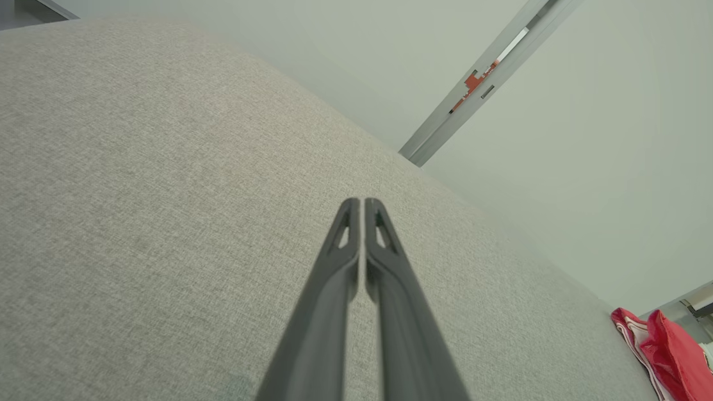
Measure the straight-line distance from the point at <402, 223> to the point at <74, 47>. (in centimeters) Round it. Around 33cm, point to point.
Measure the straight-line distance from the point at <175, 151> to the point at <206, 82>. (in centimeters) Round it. Around 11cm, point to point.
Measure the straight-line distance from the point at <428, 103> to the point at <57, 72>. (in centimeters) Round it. Around 66cm, point to point.
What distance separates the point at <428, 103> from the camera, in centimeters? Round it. The depth is 73cm.
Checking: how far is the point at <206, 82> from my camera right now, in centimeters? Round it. Roughly 31cm.
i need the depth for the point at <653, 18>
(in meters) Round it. The depth is 0.57m.
